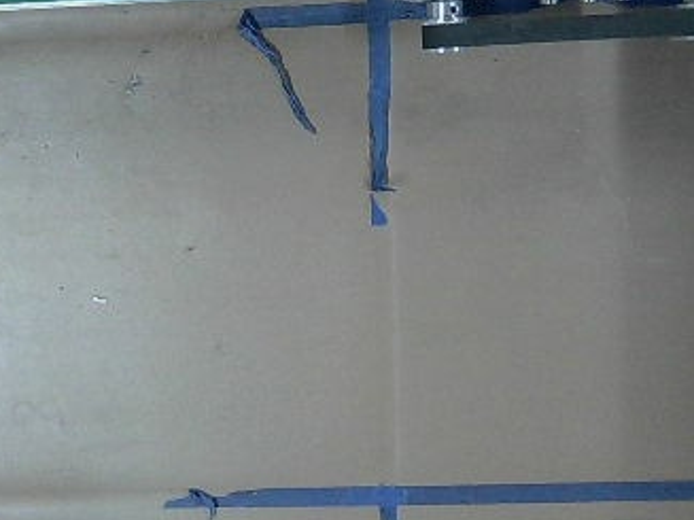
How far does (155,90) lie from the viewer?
18.24 inches

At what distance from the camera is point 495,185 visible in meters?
0.480

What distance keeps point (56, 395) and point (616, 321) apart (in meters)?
0.278

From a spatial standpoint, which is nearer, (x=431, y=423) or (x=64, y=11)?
(x=64, y=11)

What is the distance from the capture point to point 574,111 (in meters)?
0.475

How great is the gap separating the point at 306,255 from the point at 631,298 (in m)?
0.156

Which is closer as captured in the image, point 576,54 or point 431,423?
point 576,54

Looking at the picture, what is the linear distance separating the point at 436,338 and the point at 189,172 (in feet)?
0.474

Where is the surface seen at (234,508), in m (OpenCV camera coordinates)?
(-0.057, 0.126, 0.506)

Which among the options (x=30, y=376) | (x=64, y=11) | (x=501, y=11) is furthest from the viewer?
(x=30, y=376)

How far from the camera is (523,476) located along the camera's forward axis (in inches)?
20.06

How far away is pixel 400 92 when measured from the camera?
469mm

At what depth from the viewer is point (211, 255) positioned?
0.481 m

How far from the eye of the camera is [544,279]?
49.1cm

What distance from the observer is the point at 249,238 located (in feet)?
1.574

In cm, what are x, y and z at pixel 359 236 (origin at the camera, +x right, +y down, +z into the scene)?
(0.6, -1.1, 48.2)

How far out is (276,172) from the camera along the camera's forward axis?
474mm

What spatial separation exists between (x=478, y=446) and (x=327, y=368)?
3.30 inches

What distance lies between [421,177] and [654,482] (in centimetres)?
19.0

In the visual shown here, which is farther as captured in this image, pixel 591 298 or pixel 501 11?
pixel 591 298

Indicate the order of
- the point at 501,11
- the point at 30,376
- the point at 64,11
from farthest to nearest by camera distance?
the point at 30,376, the point at 64,11, the point at 501,11

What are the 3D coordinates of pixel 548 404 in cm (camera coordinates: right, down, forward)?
(9.7, 7.0, 50.3)
